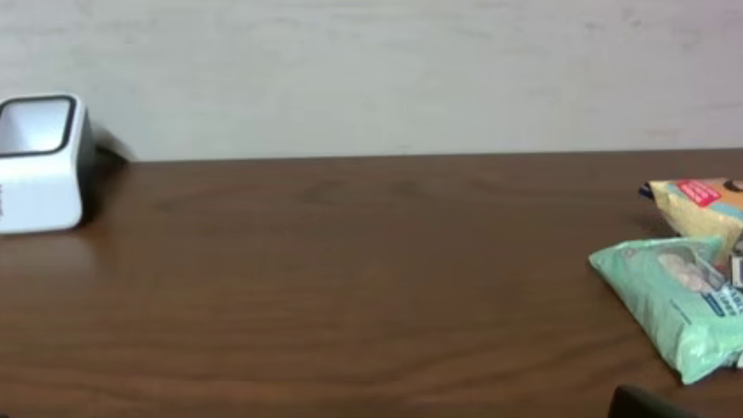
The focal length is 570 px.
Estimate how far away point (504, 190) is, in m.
0.54
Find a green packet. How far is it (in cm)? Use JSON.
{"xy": [708, 327], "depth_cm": 32.1}
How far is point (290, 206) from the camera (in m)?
0.52
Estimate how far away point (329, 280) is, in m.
0.42
